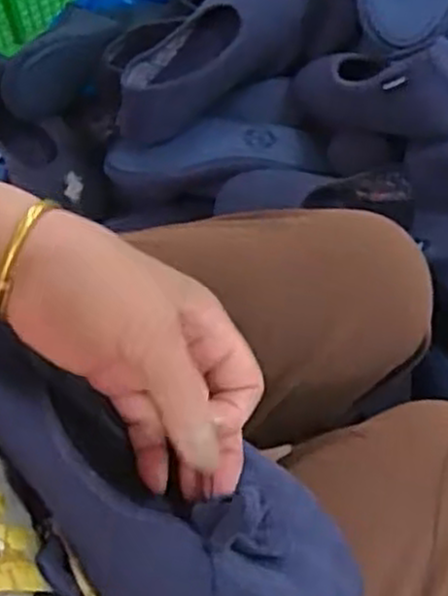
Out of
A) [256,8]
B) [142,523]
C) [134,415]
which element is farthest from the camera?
[256,8]

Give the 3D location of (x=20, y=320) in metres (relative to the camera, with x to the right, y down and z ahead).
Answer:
(-0.088, 0.010, 0.330)

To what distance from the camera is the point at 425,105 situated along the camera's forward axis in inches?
26.63

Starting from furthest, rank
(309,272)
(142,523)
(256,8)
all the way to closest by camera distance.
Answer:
(256,8), (309,272), (142,523)

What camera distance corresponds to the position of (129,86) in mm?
786

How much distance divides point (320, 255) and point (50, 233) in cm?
18.2

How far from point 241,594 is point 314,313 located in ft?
0.536

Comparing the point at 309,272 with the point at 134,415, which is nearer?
the point at 134,415

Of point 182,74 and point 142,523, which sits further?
point 182,74

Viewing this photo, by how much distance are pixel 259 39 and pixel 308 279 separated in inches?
17.80

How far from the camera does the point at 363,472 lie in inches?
15.65

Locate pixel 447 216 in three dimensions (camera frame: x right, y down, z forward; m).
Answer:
(0.215, -0.079, 0.738)

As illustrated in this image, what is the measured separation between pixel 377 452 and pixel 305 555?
83 millimetres

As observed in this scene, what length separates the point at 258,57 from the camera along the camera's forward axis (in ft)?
2.678

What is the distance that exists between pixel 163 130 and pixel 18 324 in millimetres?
524

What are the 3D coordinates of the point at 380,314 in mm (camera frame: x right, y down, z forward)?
(89, 8, 441)

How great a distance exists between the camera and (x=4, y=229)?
319 millimetres

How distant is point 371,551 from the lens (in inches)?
14.63

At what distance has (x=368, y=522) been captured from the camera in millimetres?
380

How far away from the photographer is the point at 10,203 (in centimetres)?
32.0

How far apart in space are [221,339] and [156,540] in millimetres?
88

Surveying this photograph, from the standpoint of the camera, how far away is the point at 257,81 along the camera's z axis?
2.750 feet

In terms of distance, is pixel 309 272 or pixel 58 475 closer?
pixel 58 475
